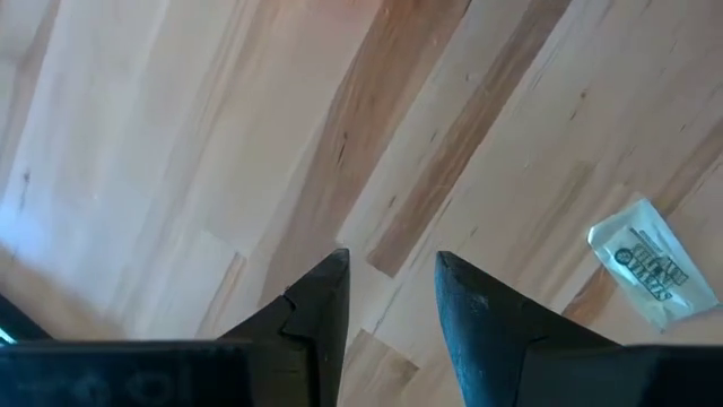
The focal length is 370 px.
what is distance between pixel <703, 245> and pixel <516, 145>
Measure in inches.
Roughly 4.0 inches.
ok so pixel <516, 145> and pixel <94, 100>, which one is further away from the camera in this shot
Pixel <94, 100>.
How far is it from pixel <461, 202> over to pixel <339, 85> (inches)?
Roughly 3.9 inches.
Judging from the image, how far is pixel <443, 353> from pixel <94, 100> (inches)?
Roughly 12.0 inches.
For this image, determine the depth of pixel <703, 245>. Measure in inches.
Roughly 7.1 inches.
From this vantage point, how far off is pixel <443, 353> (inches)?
Roughly 8.7 inches.
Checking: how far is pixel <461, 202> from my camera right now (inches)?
Roughly 8.2 inches.
